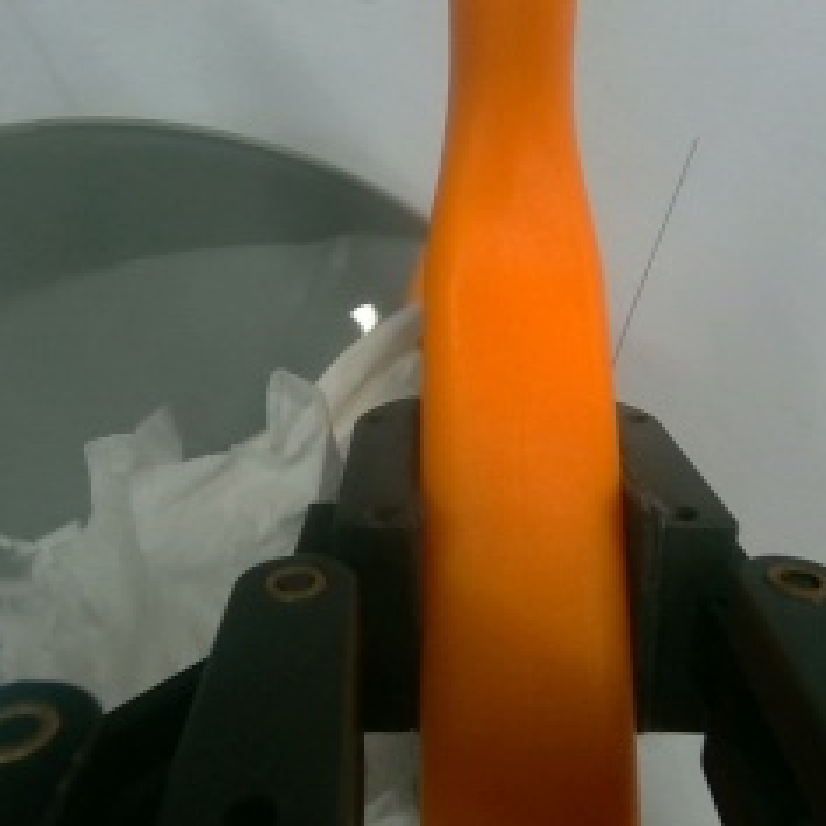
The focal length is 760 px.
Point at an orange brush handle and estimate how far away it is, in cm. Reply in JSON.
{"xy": [530, 687], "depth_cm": 7.8}
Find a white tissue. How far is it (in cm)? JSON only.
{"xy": [106, 614], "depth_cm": 15.3}
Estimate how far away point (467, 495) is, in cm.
8.5
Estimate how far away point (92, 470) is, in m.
0.165
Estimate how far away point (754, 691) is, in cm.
6.8
